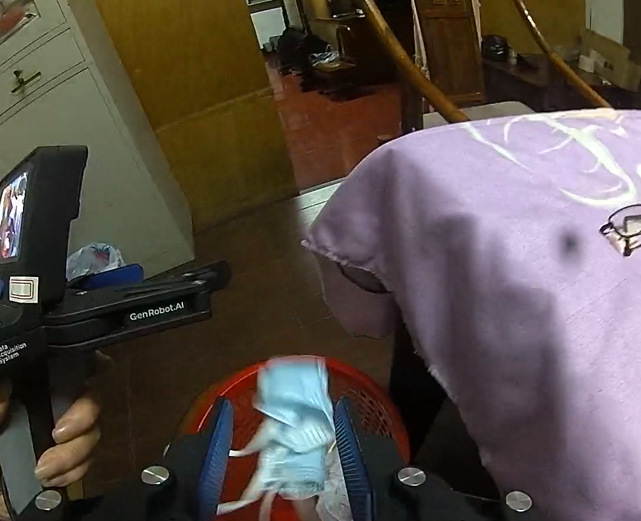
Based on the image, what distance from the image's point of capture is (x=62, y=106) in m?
0.808

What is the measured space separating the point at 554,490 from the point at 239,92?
5.087 ft

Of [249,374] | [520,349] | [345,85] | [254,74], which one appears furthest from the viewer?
[345,85]

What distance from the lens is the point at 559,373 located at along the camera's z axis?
0.397 ft

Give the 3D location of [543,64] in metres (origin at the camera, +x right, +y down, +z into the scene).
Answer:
(1.221, -1.113, 1.494)

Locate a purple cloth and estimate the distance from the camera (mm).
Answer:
(578,357), 118 mm

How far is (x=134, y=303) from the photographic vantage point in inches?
6.20

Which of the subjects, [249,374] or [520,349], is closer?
[520,349]

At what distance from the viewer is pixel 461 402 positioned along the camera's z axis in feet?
0.628

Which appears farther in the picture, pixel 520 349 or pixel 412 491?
pixel 520 349

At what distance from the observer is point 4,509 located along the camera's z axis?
0.107 meters

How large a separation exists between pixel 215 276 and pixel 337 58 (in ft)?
11.049

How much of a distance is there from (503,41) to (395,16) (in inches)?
65.05

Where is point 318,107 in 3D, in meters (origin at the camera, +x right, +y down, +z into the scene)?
(0.005, -1.212, 2.709)

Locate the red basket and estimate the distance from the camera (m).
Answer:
[377,404], 0.323 m

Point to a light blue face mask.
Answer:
(293, 416)

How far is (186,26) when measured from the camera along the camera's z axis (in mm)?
1112

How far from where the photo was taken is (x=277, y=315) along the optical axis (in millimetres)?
1135

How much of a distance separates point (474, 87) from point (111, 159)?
1112mm

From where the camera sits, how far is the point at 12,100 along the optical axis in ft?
2.322
